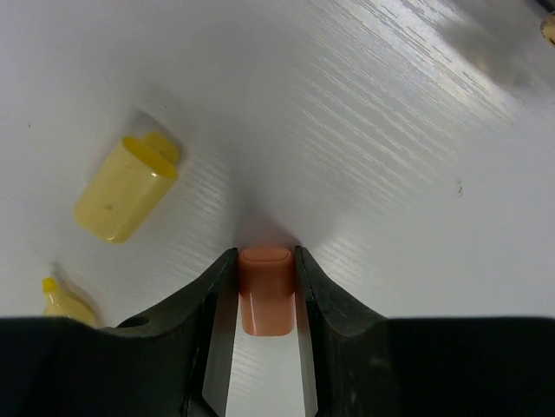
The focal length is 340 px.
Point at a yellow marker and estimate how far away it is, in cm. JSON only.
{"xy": [135, 175], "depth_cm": 12.3}
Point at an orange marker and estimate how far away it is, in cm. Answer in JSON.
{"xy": [266, 268], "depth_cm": 13.3}
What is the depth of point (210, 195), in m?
0.144
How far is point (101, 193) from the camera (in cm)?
12.5
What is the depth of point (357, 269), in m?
0.160
